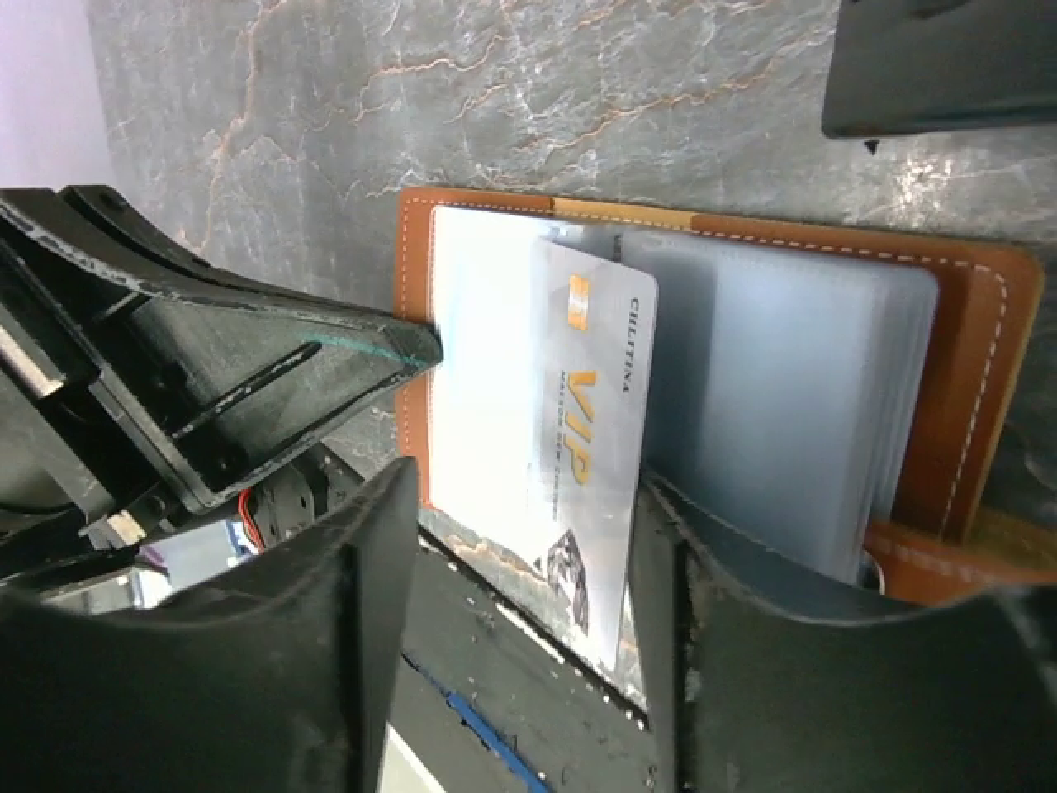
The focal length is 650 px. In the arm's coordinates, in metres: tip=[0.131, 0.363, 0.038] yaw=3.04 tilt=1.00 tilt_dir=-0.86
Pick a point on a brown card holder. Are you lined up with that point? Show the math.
Brown card holder: at (988, 281)
Spot straight below the gripper: (550, 463)
Error right in the picture ≈ 0.080 m
Error up in the picture ≈ 0.047 m
Picture right, in the arm's axes = (cos(yaw), sin(yaw)) = (cos(3.04), sin(3.04)) = (-0.995, 0.101)
Picture up, in the arm's axes = (-sin(yaw), cos(yaw)) = (-0.101, -0.995)
Move = error right × picture right + error up × picture up = 0.080 × (-0.995, 0.101) + 0.047 × (-0.101, -0.995) = (-0.084, -0.039) m
Target = tip + move = (0.131, 0.363) + (-0.084, -0.039) = (0.047, 0.324) m
Distance to move = √((-0.084)² + (-0.039)²) = 0.093 m
Lined up (within 0.02 m)? 0.093 ≥ 0.02, so no
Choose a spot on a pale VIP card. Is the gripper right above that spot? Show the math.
Pale VIP card: at (592, 304)
Spot straight below the gripper: (550, 463)
Error right in the picture ≈ 0.014 m
Error up in the picture ≈ 0.039 m
Picture right, in the arm's axes = (cos(yaw), sin(yaw)) = (cos(3.04), sin(3.04)) = (-0.995, 0.101)
Picture up, in the arm's axes = (-sin(yaw), cos(yaw)) = (-0.101, -0.995)
Move = error right × picture right + error up × picture up = 0.014 × (-0.995, 0.101) + 0.039 × (-0.101, -0.995) = (-0.018, -0.037) m
Target = tip + move = (0.131, 0.363) + (-0.018, -0.037) = (0.113, 0.326) m
Distance to move = √((-0.018)² + (-0.037)²) = 0.041 m
Lined up (within 0.02 m)? 0.041 ≥ 0.02, so no
